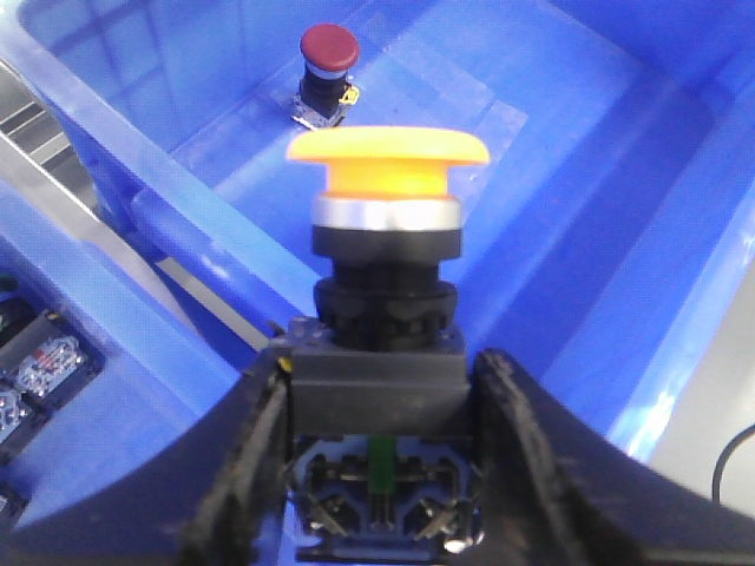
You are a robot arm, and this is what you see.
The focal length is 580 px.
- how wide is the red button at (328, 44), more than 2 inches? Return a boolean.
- false
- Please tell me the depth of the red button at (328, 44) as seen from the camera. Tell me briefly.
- Relative to the camera, the red button at (328, 44) sits at a depth of 13.9 inches.
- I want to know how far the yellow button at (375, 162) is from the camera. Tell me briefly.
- From where the picture was taken, the yellow button at (375, 162) is about 4.2 inches away.
